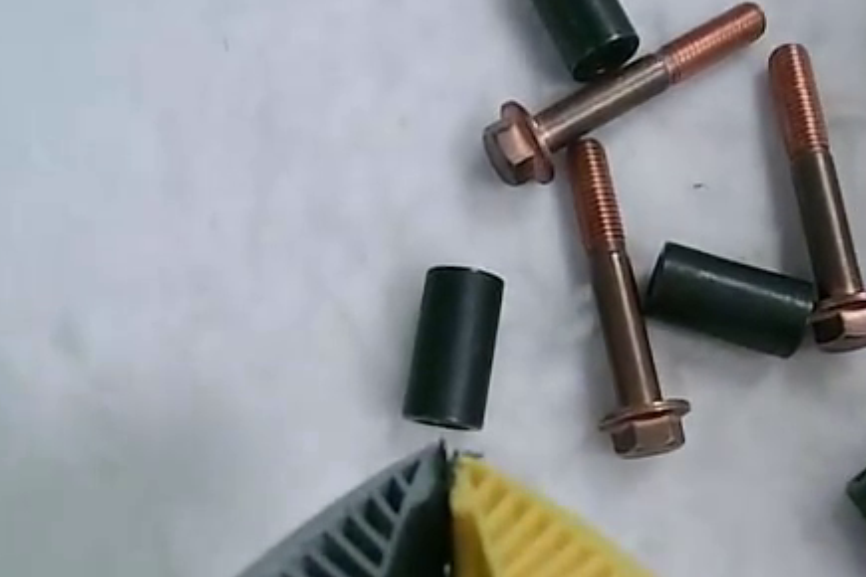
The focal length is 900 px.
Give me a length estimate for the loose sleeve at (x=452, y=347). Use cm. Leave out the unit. 3.5
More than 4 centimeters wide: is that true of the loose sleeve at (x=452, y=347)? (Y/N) N
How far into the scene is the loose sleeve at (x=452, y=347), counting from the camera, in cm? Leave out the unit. 19.1
